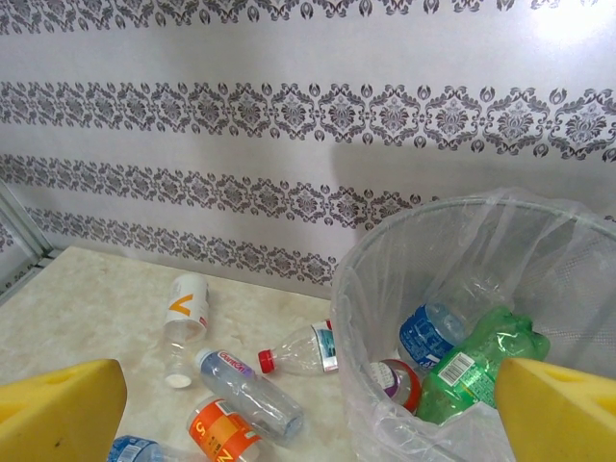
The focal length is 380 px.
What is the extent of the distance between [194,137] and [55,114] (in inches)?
10.04

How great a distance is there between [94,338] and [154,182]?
0.29 metres

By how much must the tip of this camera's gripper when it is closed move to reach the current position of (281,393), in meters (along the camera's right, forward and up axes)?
(-0.037, 0.415, -0.178)

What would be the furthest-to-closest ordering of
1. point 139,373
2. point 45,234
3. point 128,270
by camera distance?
1. point 45,234
2. point 128,270
3. point 139,373

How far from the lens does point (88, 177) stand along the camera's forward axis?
671 mm

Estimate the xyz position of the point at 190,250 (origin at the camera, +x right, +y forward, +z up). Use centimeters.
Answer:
(-22.3, 71.3, -2.9)

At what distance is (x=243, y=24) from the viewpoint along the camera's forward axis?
0.40m

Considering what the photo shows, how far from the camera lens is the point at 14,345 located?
665 mm

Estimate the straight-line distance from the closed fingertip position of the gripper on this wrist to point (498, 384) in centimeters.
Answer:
4.7

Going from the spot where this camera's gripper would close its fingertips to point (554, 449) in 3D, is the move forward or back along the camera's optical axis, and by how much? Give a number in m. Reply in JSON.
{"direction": "back", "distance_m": 0.020}

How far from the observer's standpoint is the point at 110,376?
0.09 metres

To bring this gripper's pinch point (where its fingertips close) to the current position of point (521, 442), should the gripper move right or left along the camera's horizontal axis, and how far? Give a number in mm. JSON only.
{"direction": "right", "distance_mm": 47}

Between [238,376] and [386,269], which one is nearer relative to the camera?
[386,269]

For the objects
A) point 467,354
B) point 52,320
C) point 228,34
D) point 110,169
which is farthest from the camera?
point 52,320

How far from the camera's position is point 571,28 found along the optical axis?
1.017 ft

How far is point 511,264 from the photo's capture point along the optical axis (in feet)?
1.29

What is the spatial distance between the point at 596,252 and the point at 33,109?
778 mm

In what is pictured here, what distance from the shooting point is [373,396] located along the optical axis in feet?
0.79

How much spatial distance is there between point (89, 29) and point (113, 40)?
1.27 inches

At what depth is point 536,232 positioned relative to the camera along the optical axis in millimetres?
365

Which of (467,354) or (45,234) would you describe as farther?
(45,234)

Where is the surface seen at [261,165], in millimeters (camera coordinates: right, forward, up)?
(-65, 522, 96)

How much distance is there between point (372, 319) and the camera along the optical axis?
374mm

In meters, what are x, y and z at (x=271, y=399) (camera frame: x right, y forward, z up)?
(-0.048, 0.495, -0.216)

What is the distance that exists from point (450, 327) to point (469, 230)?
115 millimetres

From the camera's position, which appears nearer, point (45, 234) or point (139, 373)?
point (139, 373)

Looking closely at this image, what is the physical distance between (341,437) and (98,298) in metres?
0.53
